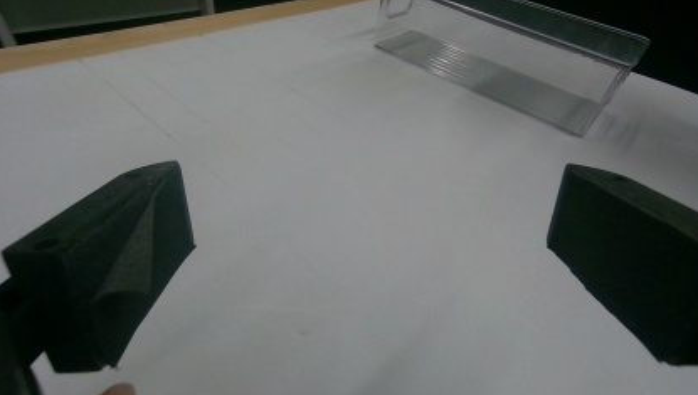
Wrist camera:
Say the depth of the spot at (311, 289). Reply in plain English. Looking through the camera, the spot at (311, 289) is about 187 millimetres away.
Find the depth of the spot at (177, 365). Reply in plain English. Judging by eye, the spot at (177, 365) is 152 millimetres from the camera.
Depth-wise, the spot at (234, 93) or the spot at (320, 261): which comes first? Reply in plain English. Checking the spot at (234, 93) against the spot at (320, 261), the one with less depth is the spot at (320, 261).
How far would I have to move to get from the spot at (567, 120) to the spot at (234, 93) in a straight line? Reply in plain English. distance from the spot at (567, 120) to the spot at (234, 93) is roughly 312 millimetres
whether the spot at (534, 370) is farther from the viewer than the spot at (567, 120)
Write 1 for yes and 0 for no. 0
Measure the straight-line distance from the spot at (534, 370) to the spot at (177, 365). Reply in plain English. Measured in 3D, the distance from the spot at (534, 370) to the spot at (177, 365) is 161 millimetres.
